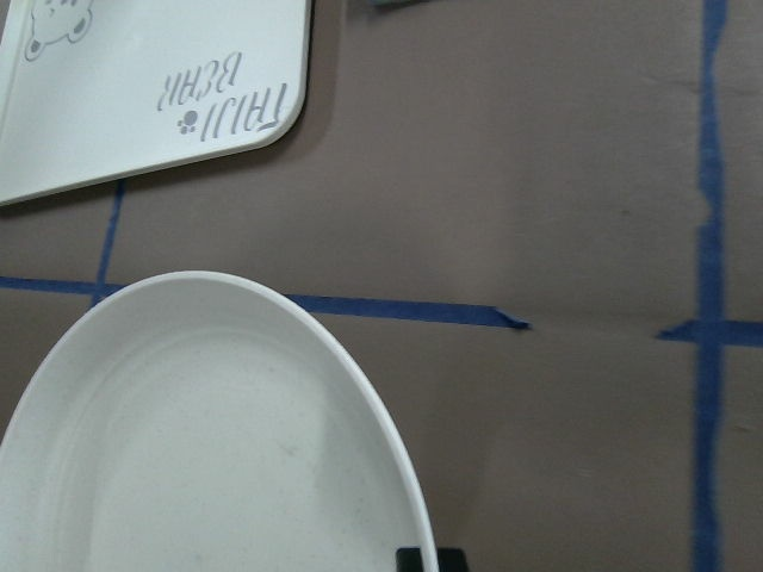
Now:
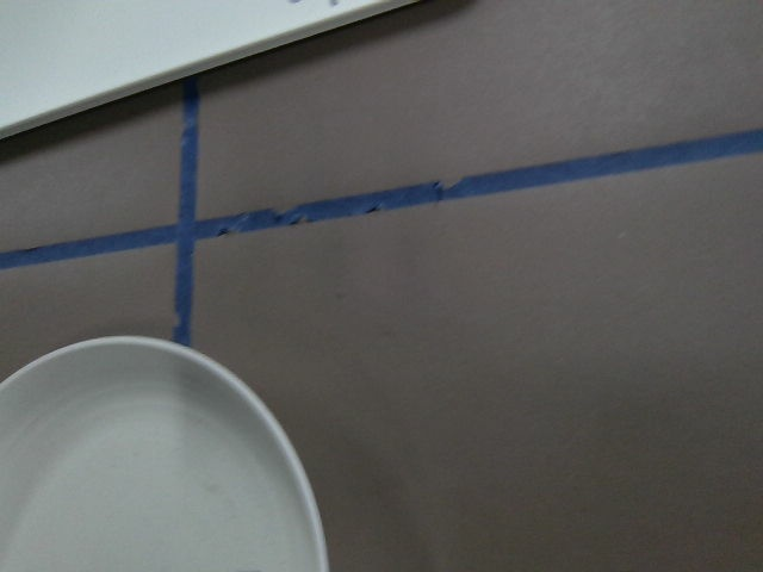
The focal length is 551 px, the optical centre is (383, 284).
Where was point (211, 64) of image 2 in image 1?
[129, 173]
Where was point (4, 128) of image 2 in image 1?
[24, 195]
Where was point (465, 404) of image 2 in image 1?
hidden
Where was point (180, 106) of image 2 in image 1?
[112, 199]
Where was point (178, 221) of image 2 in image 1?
[96, 281]
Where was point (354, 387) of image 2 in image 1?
hidden
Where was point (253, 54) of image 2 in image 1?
[152, 169]
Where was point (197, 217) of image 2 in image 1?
[105, 280]
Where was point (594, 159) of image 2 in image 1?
[313, 295]
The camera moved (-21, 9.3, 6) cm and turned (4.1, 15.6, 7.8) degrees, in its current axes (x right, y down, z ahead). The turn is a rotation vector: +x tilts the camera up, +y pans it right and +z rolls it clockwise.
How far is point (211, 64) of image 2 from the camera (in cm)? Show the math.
Match in image 1: (129, 173)
Lens distortion: small
Corrected for the turn = (129, 173) rotated by (-4.1, -15.6, -7.8) degrees = (-94, 249)
Disparity in x = -94 - 211 = -305 px
Pixels from centre = -94 - 383 = -477 px
Depth = (focal length * move right - pixels from centre * move ahead) / disparity = (551 * (-21) - (-477) * 6) / (-305) = (-11571 - (-2862)) / (-305) = -8709 / (-305) = 28.6 cm
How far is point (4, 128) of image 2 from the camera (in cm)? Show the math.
Match in image 1: (24, 195)
Lens distortion: small
Corrected for the turn = (24, 195) rotated by (-4.1, -15.6, -7.8) degrees = (-249, 291)
Disparity in x = -249 - 4 = -253 px
Pixels from centre = -249 - 383 = -632 px
Depth = (focal length * move right - pixels from centre * move ahead) / disparity = (551 * (-21) - (-632) * 6) / (-253) = (-11571 - (-3792)) / (-253) = -7779 / (-253) = 30.7 cm
